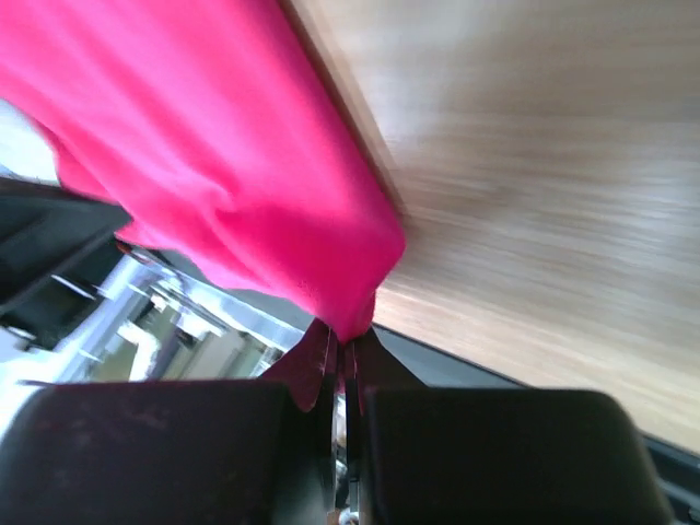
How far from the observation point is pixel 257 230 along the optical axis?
5.42 inches

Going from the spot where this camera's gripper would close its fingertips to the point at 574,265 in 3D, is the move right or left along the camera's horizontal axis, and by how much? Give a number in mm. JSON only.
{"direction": "right", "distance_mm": 51}

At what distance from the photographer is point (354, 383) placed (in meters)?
0.08

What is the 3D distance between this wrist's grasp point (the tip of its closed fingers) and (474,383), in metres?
0.11

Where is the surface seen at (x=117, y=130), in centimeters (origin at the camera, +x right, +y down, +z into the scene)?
(-8.3, -4.6, 15.0)

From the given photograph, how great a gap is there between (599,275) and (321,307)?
0.07 m

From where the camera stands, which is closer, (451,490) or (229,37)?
(451,490)

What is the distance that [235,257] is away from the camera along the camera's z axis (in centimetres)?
17.0

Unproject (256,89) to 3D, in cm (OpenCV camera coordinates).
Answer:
(-1.9, -3.5, 8.6)

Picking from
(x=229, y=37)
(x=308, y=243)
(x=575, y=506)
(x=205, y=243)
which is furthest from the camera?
(x=205, y=243)

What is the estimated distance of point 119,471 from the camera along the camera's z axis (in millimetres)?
30

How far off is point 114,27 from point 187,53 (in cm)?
2.2

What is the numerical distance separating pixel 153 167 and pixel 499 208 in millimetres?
131

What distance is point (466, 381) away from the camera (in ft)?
0.76

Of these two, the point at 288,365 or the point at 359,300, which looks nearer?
the point at 288,365

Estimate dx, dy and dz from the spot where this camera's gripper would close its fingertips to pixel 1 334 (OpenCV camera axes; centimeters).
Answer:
(-34.4, 5.3, 27.1)

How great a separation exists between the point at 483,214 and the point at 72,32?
110 mm

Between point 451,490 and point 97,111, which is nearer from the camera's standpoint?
point 451,490

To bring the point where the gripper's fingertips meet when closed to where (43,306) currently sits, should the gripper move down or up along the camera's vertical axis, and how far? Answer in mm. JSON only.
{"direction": "down", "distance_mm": 29}

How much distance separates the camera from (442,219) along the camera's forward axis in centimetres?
10.4

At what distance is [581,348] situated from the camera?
5.00 inches

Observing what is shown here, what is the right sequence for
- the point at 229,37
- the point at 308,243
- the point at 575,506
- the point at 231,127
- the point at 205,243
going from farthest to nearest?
the point at 205,243
the point at 308,243
the point at 231,127
the point at 229,37
the point at 575,506

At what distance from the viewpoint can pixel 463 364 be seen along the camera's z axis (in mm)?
217

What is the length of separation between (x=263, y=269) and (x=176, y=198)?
59 mm

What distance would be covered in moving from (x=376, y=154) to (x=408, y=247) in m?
0.04

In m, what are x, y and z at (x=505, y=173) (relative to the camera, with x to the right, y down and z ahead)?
(0.028, -0.016, 0.077)

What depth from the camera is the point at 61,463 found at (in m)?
0.03
